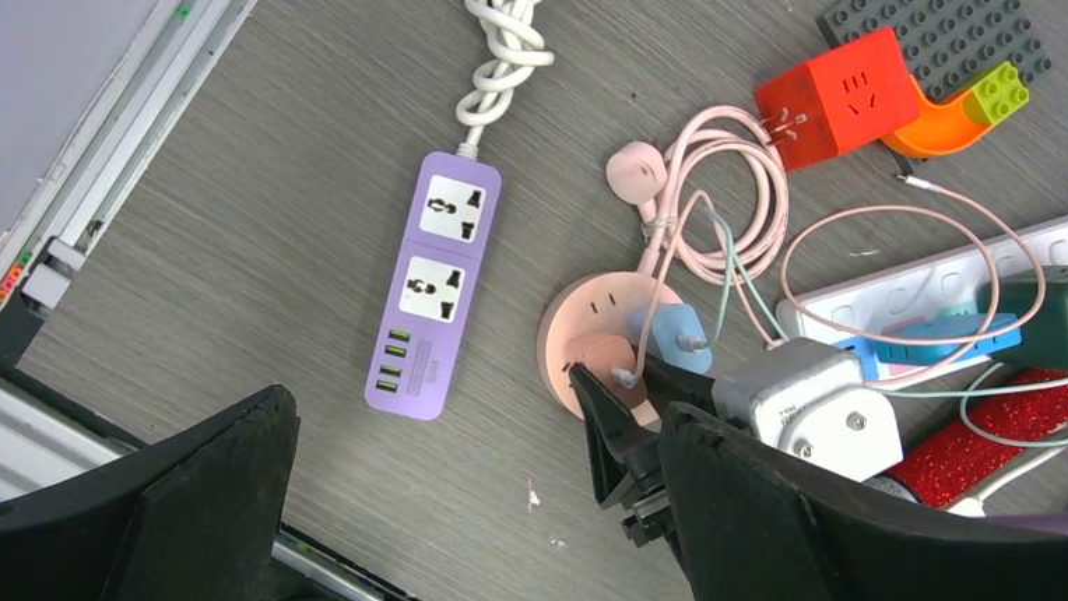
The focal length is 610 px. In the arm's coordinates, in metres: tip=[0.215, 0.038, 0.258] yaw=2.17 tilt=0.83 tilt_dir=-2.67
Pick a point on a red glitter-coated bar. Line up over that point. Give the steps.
Red glitter-coated bar: pixel (962, 454)
Spot straight below the gripper: (437, 349)
Error right in the image ~ 0.364 m
Error up in the image ~ -0.078 m
Image right, in the arm's axes = (cos(yaw), sin(yaw)) = (cos(2.17), sin(2.17)) = (-0.564, 0.826)
Image up, in the arm's axes = (-sin(yaw), cos(yaw)) = (-0.826, -0.564)
Move = error right * image right + error up * image up = 0.364 * (-0.564, 0.826) + (-0.078) * (-0.826, -0.564) = (-0.141, 0.345) m
Goal = tip + move = (0.215, 0.038) + (-0.141, 0.345) = (0.074, 0.383) m
Length of the move = sqrt((-0.141)**2 + 0.345**2) = 0.373 m
Already lined up (within 0.02 m)? 0.373 >= 0.02, so no
